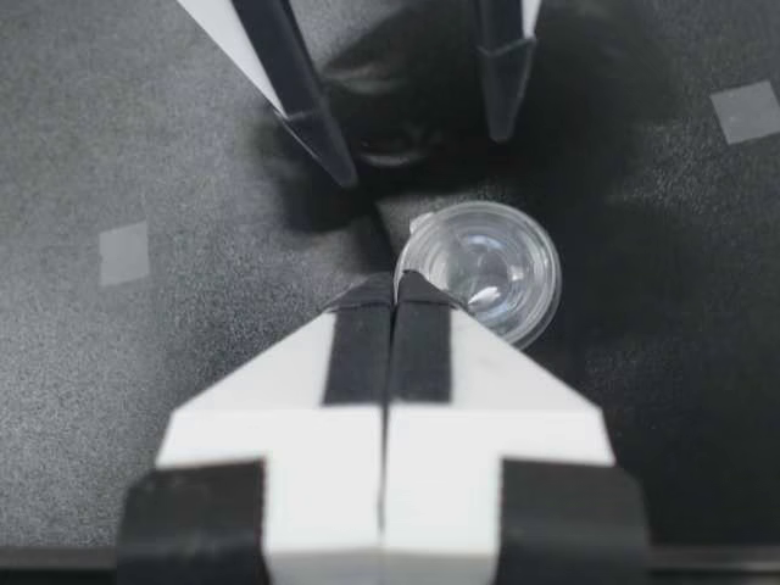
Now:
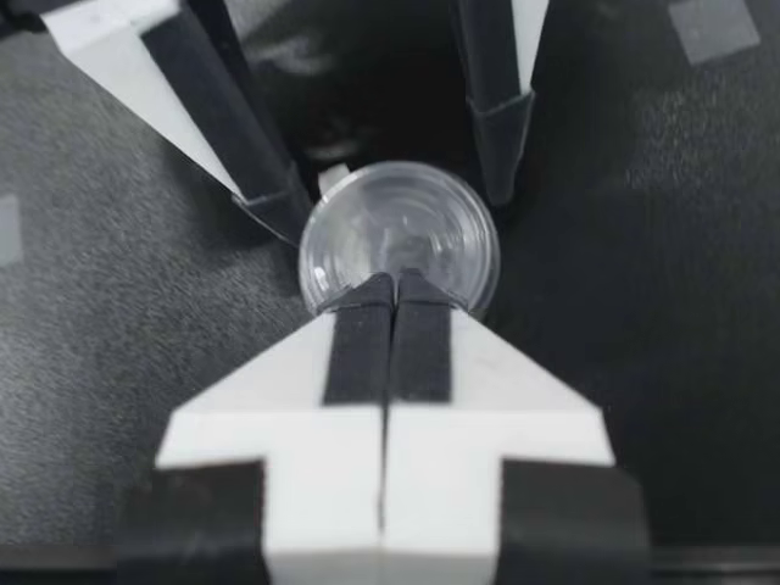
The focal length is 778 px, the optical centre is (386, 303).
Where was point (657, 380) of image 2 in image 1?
[692, 406]
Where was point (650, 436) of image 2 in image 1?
[685, 453]
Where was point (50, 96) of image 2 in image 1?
[178, 140]
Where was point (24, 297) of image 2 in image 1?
[150, 308]
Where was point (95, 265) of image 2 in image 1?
[213, 284]
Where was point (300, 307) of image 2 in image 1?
hidden
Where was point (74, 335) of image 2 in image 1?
[192, 343]
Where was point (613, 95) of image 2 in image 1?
[662, 167]
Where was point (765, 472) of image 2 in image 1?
out of view
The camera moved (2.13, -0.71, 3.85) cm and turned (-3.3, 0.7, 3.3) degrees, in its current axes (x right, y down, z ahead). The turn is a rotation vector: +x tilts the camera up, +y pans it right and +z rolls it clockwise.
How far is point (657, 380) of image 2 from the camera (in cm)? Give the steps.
Match in image 1: (692, 406)
Lens distortion: small
Corrected for the turn = (692, 406) rotated by (3.3, -0.7, -3.3) degrees = (684, 343)
Shift in y = 343 - 380 = -37 px
Pixels from centre = 343 - 303 = 40 px
Depth = (focal length * move down - pixels from centre * move ahead) / shift = (778 * (-0.71) - 40 * 3.85) / (-37) = (-552.38 - 154) / (-37) = -706.38 / (-37) = 19.1 cm
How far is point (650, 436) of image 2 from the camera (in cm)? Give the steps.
Match in image 1: (685, 453)
Lens distortion: small
Corrected for the turn = (685, 453) rotated by (3.3, -0.7, -3.3) degrees = (678, 390)
Shift in y = 390 - 436 = -46 px
Pixels from centre = 390 - 303 = 87 px
Depth = (focal length * move down - pixels from centre * move ahead) / shift = (778 * (-0.71) - 87 * 3.85) / (-46) = (-552.38 - 334.95) / (-46) = -887.33 / (-46) = 19.3 cm
